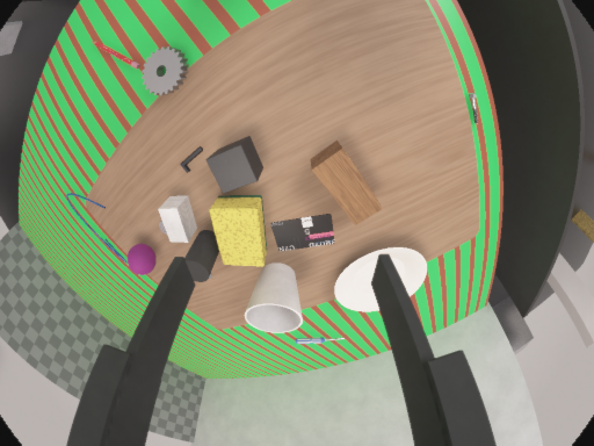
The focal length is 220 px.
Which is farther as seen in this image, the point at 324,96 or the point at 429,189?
the point at 429,189

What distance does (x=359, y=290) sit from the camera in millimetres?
385

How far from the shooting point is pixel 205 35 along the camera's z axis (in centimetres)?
16.6

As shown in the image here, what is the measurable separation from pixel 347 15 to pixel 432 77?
12.1 cm

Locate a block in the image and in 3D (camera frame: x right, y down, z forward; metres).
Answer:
(236, 165), at (-0.063, -0.059, 0.215)

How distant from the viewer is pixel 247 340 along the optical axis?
52.8 centimetres

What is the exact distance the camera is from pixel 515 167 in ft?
0.934

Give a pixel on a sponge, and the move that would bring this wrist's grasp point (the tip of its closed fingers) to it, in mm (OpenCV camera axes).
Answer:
(240, 229), offset (-61, -17, 157)

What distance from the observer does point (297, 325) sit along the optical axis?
30.5 cm

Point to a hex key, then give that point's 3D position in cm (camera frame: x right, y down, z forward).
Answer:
(190,158), at (-13.3, -8.1, 24.6)

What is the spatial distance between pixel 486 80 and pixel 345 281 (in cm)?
38.6

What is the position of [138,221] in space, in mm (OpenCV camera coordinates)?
(-272, -3, 310)

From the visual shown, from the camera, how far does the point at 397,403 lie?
0.432 meters

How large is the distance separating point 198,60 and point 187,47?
2.6cm

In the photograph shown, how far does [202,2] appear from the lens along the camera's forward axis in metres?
0.140

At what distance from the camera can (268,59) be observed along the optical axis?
188 mm

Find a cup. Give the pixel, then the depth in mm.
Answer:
(275, 293), 289 mm

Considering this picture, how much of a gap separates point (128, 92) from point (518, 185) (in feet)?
2.340

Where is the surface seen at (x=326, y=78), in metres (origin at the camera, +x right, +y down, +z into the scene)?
(0.032, -0.155, 0.200)

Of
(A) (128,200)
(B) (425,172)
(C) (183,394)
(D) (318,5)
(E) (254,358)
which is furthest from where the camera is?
(C) (183,394)

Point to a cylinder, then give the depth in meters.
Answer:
(202, 256), 0.274 meters

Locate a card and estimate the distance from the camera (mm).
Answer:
[303, 232], 315 mm

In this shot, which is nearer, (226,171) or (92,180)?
(226,171)
